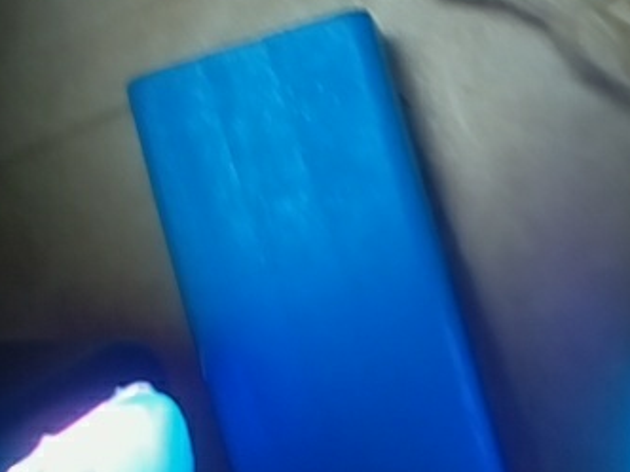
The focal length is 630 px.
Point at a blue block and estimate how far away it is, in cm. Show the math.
Pixel: (298, 224)
Endpoints: (198, 345), (446, 275)
Span in pixels = sqrt((446 - 198)^2 + (345 - 275)^2) = 258 px
Physical span: about 3.1 cm
Depth = focal length * physical span / span in pixels = 630 * 3.1 / 258 = 7.6 cm
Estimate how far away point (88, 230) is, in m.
0.088
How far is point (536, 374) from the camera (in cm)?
8.6
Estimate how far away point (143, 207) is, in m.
0.087
